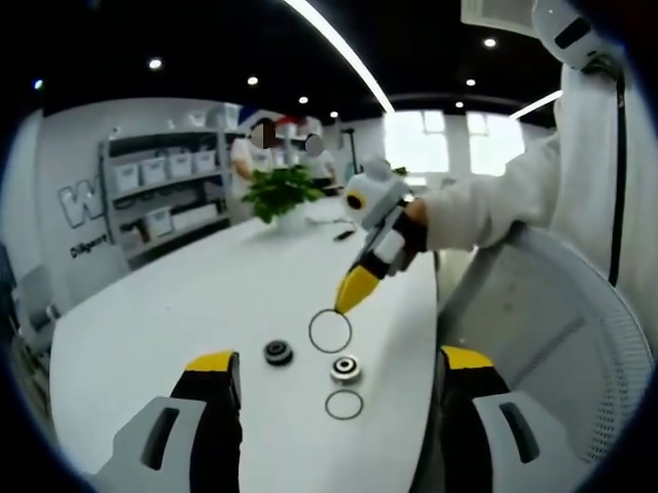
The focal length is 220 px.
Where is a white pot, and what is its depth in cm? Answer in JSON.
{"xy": [293, 221], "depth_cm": 93.9}
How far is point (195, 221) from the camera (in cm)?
226.2
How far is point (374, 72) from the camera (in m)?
2.99
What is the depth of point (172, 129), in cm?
150.8
